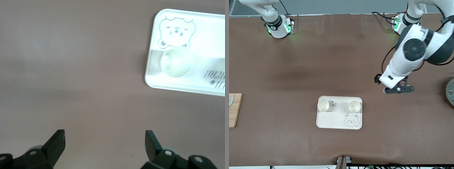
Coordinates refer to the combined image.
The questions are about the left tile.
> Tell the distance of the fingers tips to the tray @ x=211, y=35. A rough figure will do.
From the fingertips, the distance to the tray @ x=211, y=35 comes to 16 inches.
